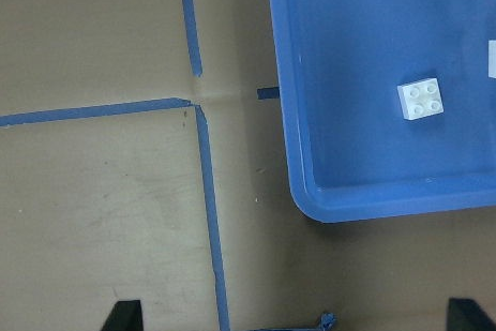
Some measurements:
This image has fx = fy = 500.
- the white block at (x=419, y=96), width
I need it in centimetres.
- 3.5 cm
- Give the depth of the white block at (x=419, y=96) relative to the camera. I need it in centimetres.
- 45.7 cm
